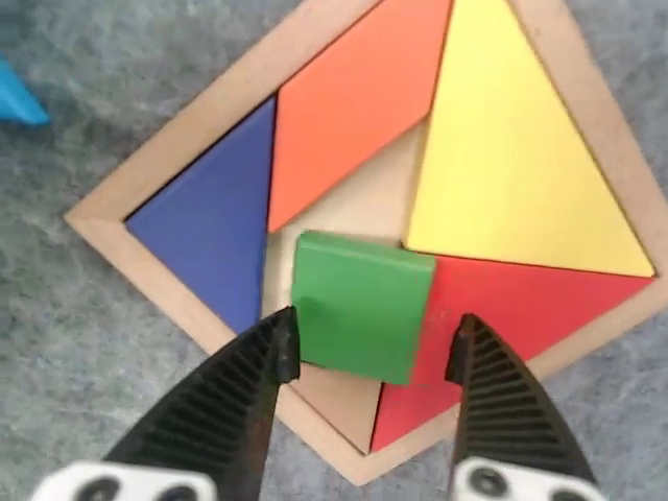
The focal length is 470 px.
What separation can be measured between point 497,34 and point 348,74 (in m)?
0.035

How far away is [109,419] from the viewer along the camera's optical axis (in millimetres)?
152

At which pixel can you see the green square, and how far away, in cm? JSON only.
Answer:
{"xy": [360, 303], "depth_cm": 12.3}

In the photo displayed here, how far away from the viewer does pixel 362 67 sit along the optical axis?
0.107 meters

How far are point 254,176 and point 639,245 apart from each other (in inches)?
4.09

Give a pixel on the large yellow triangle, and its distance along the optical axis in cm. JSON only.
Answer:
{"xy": [511, 157], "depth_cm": 11.7}

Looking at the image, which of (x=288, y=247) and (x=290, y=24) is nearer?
(x=290, y=24)

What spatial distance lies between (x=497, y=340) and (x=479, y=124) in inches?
2.02

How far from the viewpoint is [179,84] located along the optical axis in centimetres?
11.5

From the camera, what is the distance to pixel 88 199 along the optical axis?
11.5cm

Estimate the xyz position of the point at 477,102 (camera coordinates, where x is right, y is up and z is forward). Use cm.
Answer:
(3.1, 3.5, 11.2)

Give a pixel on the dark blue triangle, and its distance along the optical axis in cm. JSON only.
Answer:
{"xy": [210, 219], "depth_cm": 11.9}

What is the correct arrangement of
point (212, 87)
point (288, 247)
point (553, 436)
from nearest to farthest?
point (553, 436)
point (212, 87)
point (288, 247)

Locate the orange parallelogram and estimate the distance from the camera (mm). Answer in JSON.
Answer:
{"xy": [355, 104], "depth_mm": 110}

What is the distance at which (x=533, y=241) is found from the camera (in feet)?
0.411

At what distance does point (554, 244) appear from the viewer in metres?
0.126

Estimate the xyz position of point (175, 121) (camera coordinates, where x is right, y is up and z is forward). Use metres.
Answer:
(-0.040, 0.030, 0.109)

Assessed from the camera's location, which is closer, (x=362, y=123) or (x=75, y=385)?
(x=362, y=123)

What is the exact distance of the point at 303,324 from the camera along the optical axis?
128 mm

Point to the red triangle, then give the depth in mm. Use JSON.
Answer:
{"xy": [501, 314], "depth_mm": 133}

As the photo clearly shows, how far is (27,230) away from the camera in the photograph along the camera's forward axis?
12.7cm

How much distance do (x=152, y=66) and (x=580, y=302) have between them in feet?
0.421

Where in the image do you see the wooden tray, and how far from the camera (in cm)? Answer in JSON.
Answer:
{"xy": [158, 168], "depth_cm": 11.3}
